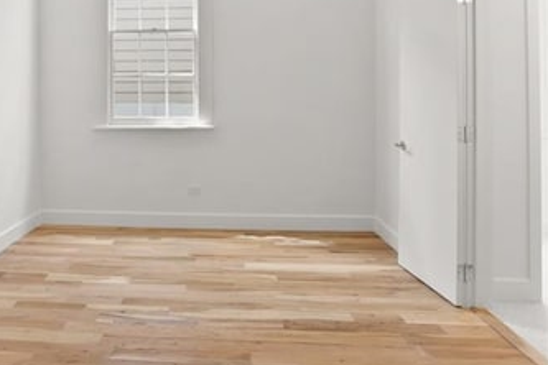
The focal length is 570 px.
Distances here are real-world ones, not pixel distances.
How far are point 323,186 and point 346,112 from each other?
71cm

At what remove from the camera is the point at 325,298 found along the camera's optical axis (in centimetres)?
365

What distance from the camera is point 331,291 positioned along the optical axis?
377 cm

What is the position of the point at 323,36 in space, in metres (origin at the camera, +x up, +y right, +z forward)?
(1.34, 0.44, 5.24)

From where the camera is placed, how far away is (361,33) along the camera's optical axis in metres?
5.27

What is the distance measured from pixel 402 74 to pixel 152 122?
2.28 m

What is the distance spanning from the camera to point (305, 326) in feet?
10.4

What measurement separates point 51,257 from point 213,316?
1.65 m

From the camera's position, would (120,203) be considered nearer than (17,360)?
No

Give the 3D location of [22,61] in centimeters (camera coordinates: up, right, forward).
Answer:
(104, -219, 460)

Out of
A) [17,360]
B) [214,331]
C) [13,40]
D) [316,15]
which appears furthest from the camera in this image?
[316,15]

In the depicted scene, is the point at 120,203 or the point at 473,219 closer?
the point at 473,219

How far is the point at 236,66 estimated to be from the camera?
5223mm

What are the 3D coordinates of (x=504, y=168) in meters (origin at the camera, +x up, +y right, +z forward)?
(0.10, 1.33, 3.68)

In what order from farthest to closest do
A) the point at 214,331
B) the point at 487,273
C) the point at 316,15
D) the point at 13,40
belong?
1. the point at 316,15
2. the point at 13,40
3. the point at 487,273
4. the point at 214,331

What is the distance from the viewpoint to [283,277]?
13.2ft

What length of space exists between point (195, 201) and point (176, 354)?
2.69m

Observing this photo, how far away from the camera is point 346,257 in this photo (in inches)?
180

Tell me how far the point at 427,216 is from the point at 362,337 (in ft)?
3.75

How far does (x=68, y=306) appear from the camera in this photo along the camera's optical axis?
324cm

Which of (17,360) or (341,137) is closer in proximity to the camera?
(17,360)

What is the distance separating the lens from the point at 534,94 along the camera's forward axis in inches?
143

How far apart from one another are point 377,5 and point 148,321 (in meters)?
3.49
